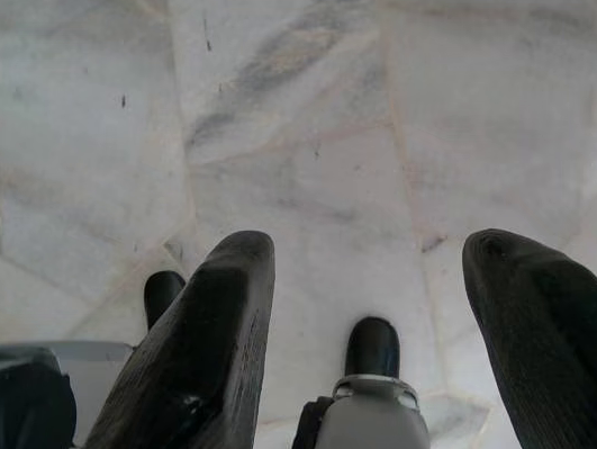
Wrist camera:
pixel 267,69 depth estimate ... 0.70 m
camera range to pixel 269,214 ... 0.68 m
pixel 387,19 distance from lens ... 0.68 m
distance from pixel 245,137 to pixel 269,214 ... 0.12 m
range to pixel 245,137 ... 0.69 m
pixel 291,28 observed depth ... 0.70 m
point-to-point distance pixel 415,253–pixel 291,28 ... 0.40 m
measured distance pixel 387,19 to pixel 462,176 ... 0.27 m
